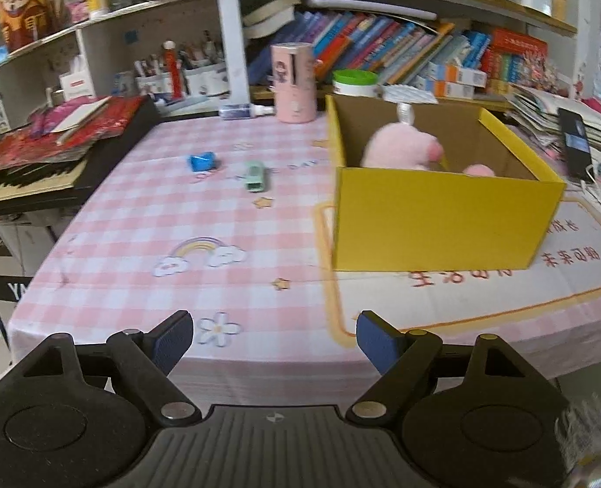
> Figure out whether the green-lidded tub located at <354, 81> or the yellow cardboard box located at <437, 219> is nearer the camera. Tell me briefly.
The yellow cardboard box is nearer the lens.
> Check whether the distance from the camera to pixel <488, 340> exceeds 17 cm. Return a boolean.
false
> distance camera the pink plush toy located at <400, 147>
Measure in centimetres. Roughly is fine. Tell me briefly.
28 cm.
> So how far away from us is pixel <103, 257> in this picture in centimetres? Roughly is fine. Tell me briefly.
Approximately 35 cm.
